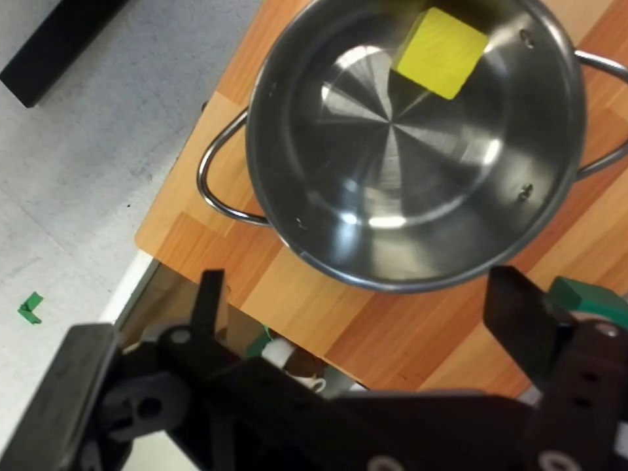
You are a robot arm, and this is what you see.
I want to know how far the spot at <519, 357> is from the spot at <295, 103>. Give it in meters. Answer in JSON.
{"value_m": 0.149}
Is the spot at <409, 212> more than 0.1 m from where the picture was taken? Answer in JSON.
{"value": true}
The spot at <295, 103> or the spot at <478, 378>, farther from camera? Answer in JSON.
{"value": "spot at <478, 378>"}
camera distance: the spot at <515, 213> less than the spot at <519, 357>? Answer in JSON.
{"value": false}
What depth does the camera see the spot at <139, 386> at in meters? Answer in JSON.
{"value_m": 0.106}
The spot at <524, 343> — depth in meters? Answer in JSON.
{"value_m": 0.142}
